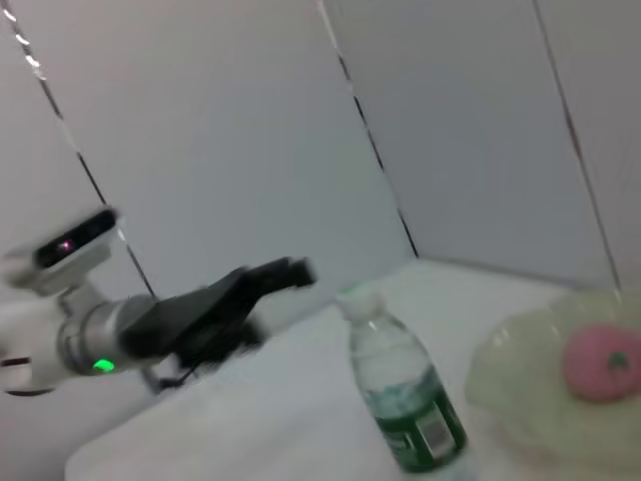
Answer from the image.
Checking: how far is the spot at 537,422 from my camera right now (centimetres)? 51.0 cm
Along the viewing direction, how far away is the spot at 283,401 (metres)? 0.746 m
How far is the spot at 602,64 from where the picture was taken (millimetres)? 551 mm
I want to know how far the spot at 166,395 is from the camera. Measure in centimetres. 89.6 cm
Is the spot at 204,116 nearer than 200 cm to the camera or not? yep
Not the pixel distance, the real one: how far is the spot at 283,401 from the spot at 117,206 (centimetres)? 34.2 cm
